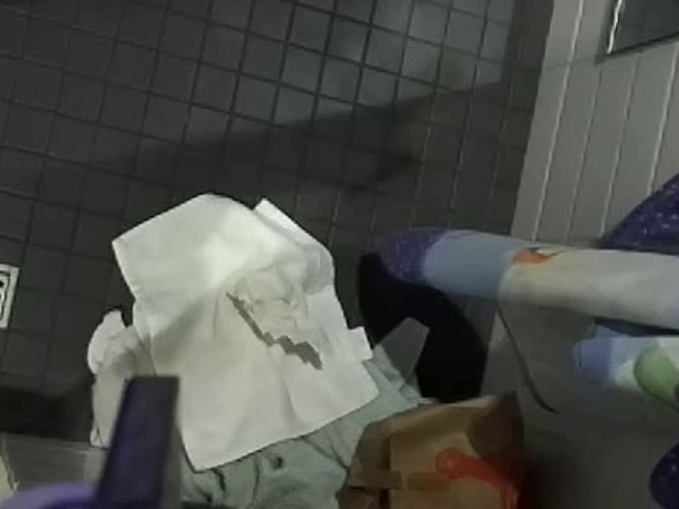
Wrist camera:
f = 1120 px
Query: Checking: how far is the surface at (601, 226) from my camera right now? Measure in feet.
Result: 4.2ft
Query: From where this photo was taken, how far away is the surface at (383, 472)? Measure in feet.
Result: 4.0ft
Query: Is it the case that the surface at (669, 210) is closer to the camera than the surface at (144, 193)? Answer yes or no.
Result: yes
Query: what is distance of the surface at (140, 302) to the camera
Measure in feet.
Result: 4.1ft
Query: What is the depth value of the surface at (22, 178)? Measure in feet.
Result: 4.0ft
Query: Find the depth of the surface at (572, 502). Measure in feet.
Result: 3.8ft
